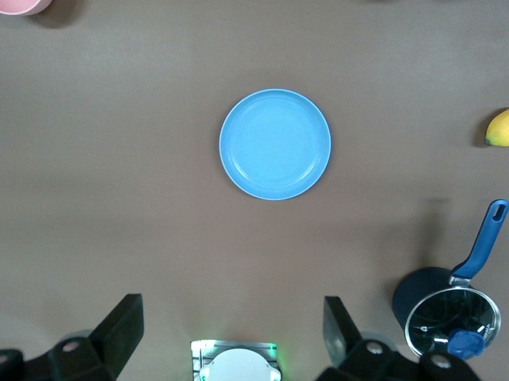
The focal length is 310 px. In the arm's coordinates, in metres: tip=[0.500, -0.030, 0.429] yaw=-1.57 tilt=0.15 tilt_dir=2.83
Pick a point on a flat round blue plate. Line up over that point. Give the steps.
Flat round blue plate: at (276, 144)
Spot straight below the gripper: (258, 166)
Gap right in the image: about 0.033 m
Gap up in the image: about 0.042 m
Image right, in the arm's axes = (cos(yaw), sin(yaw)) = (cos(-1.57), sin(-1.57)) = (0.001, -1.000)
Image up, in the arm's axes = (-sin(yaw), cos(yaw)) = (1.000, 0.001)
Move = gap right * image right + gap up * image up = 0.033 * (0.001, -1.000) + 0.042 * (1.000, 0.001) = (0.042, -0.033) m
Target = tip + move = (0.500, -0.030) + (0.042, -0.033) = (0.542, -0.063) m
Distance to move = sqrt(0.042^2 + (-0.033)^2) = 0.053 m
Lined up before the move (within 0.02 m)? 0.053 >= 0.02, so no
